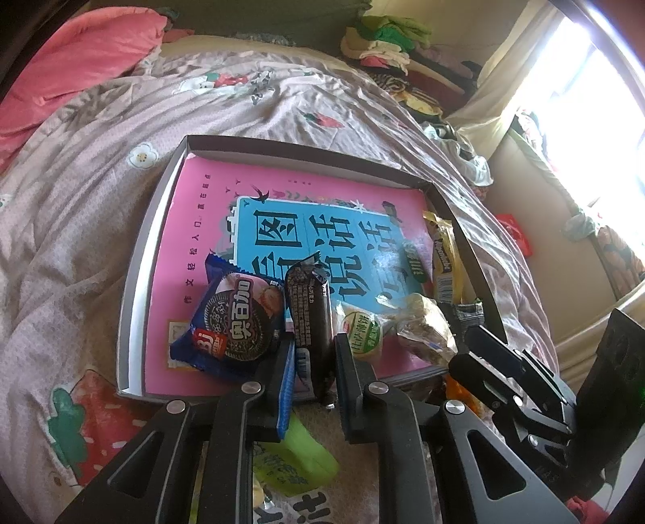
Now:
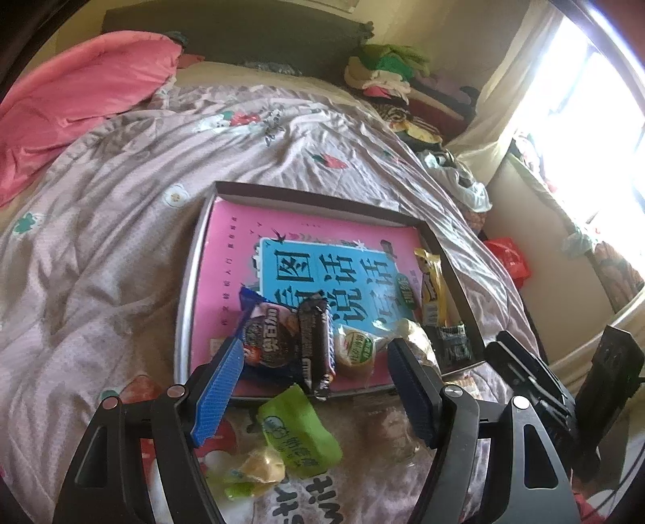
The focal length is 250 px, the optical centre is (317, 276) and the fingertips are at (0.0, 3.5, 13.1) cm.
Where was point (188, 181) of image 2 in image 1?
[158, 139]
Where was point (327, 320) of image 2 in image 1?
[327, 294]
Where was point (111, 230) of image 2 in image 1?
[69, 199]
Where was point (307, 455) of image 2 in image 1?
[293, 473]
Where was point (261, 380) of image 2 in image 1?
[230, 378]
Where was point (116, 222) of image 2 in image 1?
[76, 190]
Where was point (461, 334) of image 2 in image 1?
[479, 313]
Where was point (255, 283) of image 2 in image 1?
[228, 249]
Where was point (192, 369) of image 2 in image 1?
[146, 363]
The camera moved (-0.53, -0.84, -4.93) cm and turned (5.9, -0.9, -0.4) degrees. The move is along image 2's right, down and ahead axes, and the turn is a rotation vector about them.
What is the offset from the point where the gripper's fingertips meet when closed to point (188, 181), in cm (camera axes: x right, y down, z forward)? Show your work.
Same point in image 1: (158, 139)
Lens distortion: too large to triangulate
Estimated depth ≈ 25.9 cm
Right of the camera ≈ -15.7 cm
Down from the camera ≈ -11.5 cm
Offset = (right, down, depth) − fingertips = (-15.7, -11.5, 25.9) − (0.0, 3.5, 13.1) = (-15.7, -15.0, 12.8) cm
If I closed now, would that point be between the fingertips? no
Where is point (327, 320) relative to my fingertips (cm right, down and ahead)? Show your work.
Same point in image 1: (327, 294)
Lens distortion: small
Without the rotation = (327, 294) rotated by (-5.9, 0.9, 0.4) degrees = (331, 320)
Parallax in x = 331 − 327 = 4 px, too small to triangulate
Estimated depth ≈ 17.3 cm
Right of the camera = (x − centre x) × depth / focal length = (327 − 317) × 17.3 / 250 = 0.7 cm
Down from the camera = (y − centre y) × depth / focal length = (320 − 276) × 17.3 / 250 = 3.0 cm
Offset = (right, down, depth) − fingertips = (0.7, 3.0, 17.3) − (0.0, 3.5, 13.1) = (0.7, -0.5, 4.2) cm
If I closed now, would that point be between the fingertips? no
